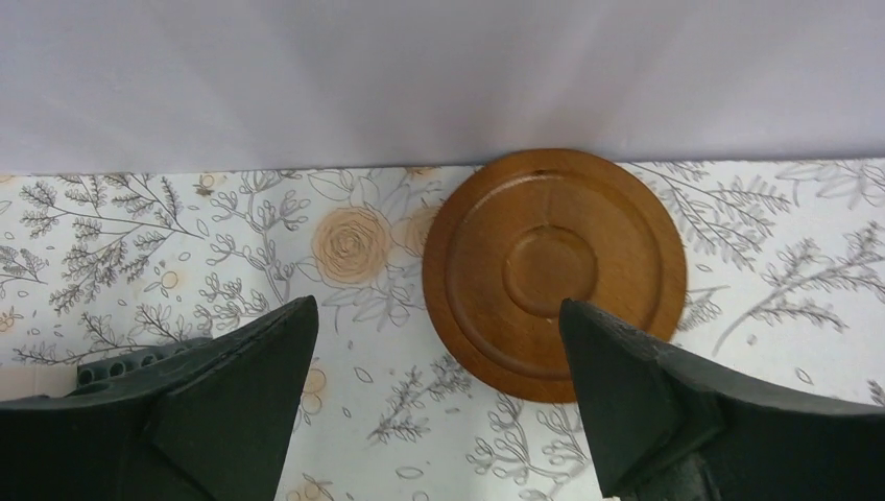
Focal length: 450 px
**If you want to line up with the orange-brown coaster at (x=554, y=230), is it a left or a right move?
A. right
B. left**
A

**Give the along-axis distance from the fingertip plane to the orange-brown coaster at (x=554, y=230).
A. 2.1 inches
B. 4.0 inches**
A

